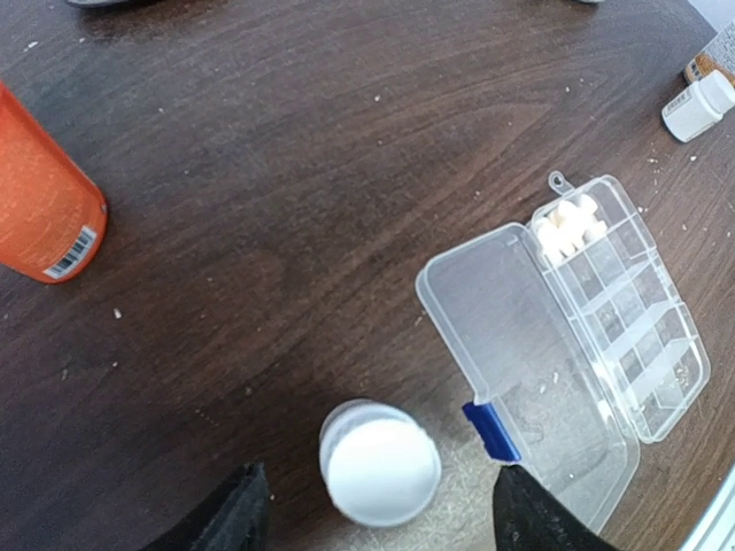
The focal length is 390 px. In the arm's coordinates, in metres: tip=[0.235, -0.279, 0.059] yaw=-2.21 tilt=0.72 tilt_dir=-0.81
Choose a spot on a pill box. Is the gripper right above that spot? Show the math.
Pill box: at (580, 355)
Where the gripper would land: (382, 487)
Offset right in the picture ≈ 0.101 m
Offset up in the picture ≈ 0.040 m
Picture right, in the arm's axes = (cos(yaw), sin(yaw)) = (cos(-2.21), sin(-2.21)) = (-0.597, -0.803)
Picture up, in the arm's axes = (-sin(yaw), cos(yaw)) = (0.803, -0.597)
Move = offset right · picture right + offset up · picture up = 0.101 · (-0.597, -0.803) + 0.040 · (0.803, -0.597) = (-0.028, -0.105) m
Target = tip + move = (0.235, -0.279) + (-0.028, -0.105) = (0.207, -0.384) m
Distance to move = √((-0.028)² + (-0.105)²) = 0.109 m
Lined up (within 0.02 m)? 0.109 ≥ 0.02, so no
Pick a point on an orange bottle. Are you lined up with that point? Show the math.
Orange bottle: at (52, 206)
Where the gripper would land: (382, 487)
Offset right in the picture ≈ -0.122 m
Offset up in the picture ≈ 0.082 m
Picture right, in the arm's axes = (cos(yaw), sin(yaw)) = (cos(-2.21), sin(-2.21)) = (-0.597, -0.803)
Picture up, in the arm's axes = (-sin(yaw), cos(yaw)) = (0.803, -0.597)
Move = offset right · picture right + offset up · picture up = -0.122 · (-0.597, -0.803) + 0.082 · (0.803, -0.597) = (0.139, 0.049) m
Target = tip + move = (0.235, -0.279) + (0.139, 0.049) = (0.374, -0.230) m
Distance to move = √(0.139² + 0.049²) = 0.147 m
Lined up (within 0.02 m)? 0.147 ≥ 0.02, so no
